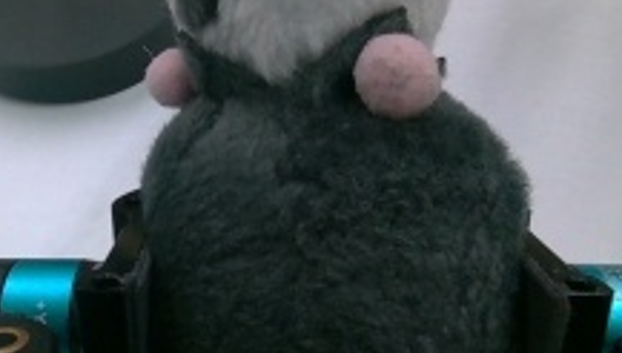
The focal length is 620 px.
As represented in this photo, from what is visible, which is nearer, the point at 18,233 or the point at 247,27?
the point at 247,27

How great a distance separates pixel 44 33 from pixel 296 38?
1.059ft

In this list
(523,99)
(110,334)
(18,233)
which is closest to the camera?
(110,334)

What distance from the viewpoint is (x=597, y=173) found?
322 millimetres

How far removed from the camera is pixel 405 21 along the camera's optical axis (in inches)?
3.28

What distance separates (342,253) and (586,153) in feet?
0.966

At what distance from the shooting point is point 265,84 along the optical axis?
77 millimetres

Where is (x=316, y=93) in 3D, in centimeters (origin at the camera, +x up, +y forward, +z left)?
(1.0, 7.6, -0.1)

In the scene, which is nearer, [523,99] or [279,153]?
[279,153]

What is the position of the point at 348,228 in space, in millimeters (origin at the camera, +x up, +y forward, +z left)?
(-6, 69, -4)

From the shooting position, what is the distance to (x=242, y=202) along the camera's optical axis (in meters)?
0.070

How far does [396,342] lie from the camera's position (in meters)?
0.068

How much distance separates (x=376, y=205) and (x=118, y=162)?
259mm

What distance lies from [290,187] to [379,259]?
13mm

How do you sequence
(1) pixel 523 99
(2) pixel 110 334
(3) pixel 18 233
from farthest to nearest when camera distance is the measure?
(1) pixel 523 99, (3) pixel 18 233, (2) pixel 110 334

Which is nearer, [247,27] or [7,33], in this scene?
[247,27]

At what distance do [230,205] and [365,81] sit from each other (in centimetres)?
2.2

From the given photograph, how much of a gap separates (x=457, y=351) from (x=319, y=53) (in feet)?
0.125

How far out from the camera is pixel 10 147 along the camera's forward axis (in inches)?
12.11

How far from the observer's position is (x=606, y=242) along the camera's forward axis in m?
0.300

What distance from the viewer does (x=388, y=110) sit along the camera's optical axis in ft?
0.244

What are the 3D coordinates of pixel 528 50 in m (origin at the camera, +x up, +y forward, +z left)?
(0.071, 0.368, -0.122)

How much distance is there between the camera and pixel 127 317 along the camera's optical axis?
6.7 cm
